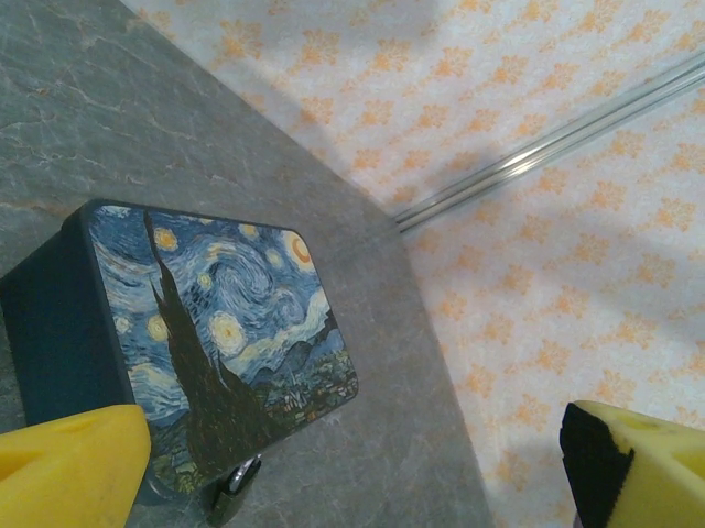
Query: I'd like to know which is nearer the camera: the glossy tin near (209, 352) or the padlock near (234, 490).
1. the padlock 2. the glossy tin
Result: 2
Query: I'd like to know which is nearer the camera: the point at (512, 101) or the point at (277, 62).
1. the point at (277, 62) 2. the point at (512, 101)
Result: 1
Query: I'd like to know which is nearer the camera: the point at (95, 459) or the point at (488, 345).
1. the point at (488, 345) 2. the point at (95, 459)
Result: 2
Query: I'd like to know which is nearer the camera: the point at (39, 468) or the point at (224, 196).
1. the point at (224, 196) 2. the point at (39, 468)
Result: 2
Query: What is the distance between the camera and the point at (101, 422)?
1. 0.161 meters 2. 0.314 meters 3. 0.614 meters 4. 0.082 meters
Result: 4
